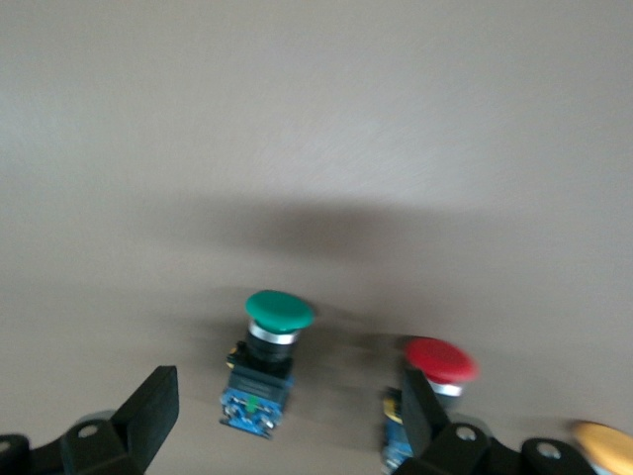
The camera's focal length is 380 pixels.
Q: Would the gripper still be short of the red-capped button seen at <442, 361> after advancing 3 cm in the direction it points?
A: Yes
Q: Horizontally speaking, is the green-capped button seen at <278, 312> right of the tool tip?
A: No
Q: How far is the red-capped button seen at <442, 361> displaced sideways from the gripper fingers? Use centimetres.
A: Approximately 7.9 cm to the right.
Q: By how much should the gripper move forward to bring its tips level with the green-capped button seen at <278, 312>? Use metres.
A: About 0.051 m, forward only.
